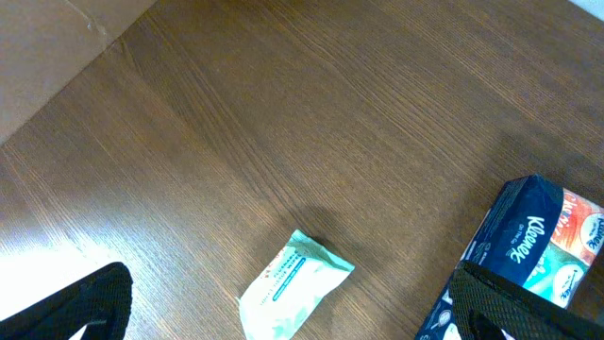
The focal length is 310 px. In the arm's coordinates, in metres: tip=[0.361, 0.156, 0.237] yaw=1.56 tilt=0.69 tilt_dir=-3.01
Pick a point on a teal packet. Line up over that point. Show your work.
Teal packet: at (305, 272)
Where the gripper would land: (324, 253)
Gap right in the image ≈ -0.018 m
Gap up in the image ≈ -0.017 m
Image right, in the arm's axes = (cos(yaw), sin(yaw)) = (cos(1.56), sin(1.56)) = (0.011, 1.000)
Image up, in the arm's axes = (-sin(yaw), cos(yaw)) = (-1.000, 0.011)
Move = gap right * image right + gap up * image up = -0.018 * (0.011, 1.000) + (-0.017) * (-1.000, 0.011) = (0.017, -0.018) m
New position = tip + move = (0.361, 0.156) + (0.017, -0.018) = (0.378, 0.138) m
Length of the move = sqrt(0.017^2 + (-0.018)^2) = 0.025 m
Lined up already (within 0.02 m)? 0.025 >= 0.02, so no
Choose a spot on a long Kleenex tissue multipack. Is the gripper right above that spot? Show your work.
Long Kleenex tissue multipack: at (535, 244)
Where the gripper would land: (324, 253)
Gap right in the image ≈ 0.180 m
Gap up in the image ≈ 0.011 m
Image right, in the arm's axes = (cos(yaw), sin(yaw)) = (cos(1.56), sin(1.56)) = (0.011, 1.000)
Image up, in the arm's axes = (-sin(yaw), cos(yaw)) = (-1.000, 0.011)
Move = gap right * image right + gap up * image up = 0.180 * (0.011, 1.000) + 0.011 * (-1.000, 0.011) = (-0.009, 0.180) m
New position = tip + move = (0.361, 0.156) + (-0.009, 0.180) = (0.352, 0.336) m
Length of the move = sqrt((-0.009)^2 + 0.180^2) = 0.180 m
Lined up (within 0.02 m)? 0.180 >= 0.02, so no
